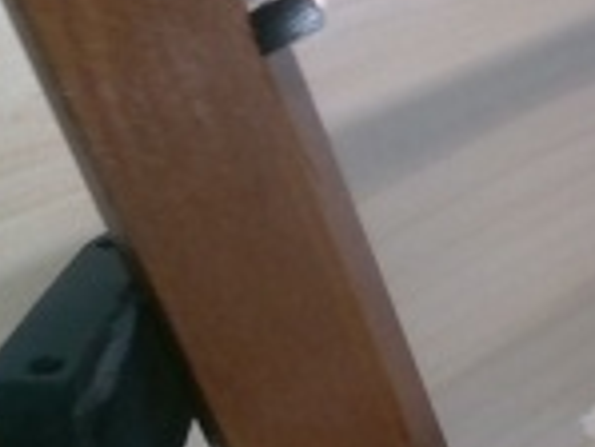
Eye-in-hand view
How long would a straight line from the surface at <461, 89> to the small black clip seen at <289, 13> be (cm)? Return JSON.
Answer: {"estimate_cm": 16.7}
The surface at <545, 289> vs the small black clip seen at <289, 13>, which is nearer the lens? Return JSON.
Answer: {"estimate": "small black clip seen at <289, 13>"}
What distance is the surface at <381, 17> from the camera at (cm)? Return JSON.
Answer: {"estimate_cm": 24.4}
For the log: distance between the surface at <401, 241> and the surface at <545, 277> (cm)? Return JSON.
Answer: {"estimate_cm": 3.5}
Can you measure the surface at <381, 17> to the surface at <53, 25> (cm)? Return JSON.
Answer: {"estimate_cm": 18.7}
How much farther from the camera is the surface at <401, 241> than the surface at <53, 25> (cm)? Return JSON.
Answer: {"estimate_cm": 13.6}
Which of the surface at <49, 321> or the surface at <545, 277> is the shorter distance from the camera? Return JSON.
Answer: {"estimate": "surface at <49, 321>"}
Between the surface at <49, 321> and the surface at <545, 289>, what's the distance (cm)? Return JSON.
Answer: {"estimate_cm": 15.2}
